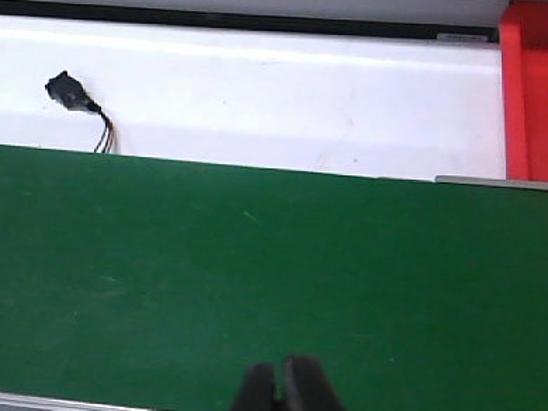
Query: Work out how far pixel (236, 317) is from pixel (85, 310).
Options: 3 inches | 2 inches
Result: 3 inches
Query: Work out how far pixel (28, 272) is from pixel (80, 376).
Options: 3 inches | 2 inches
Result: 3 inches
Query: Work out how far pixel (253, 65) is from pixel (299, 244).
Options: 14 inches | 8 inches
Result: 8 inches
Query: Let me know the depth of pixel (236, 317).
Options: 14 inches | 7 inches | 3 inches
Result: 14 inches
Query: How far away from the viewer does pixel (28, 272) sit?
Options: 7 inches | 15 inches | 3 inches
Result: 15 inches
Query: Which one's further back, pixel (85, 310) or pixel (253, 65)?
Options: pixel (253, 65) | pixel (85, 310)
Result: pixel (253, 65)
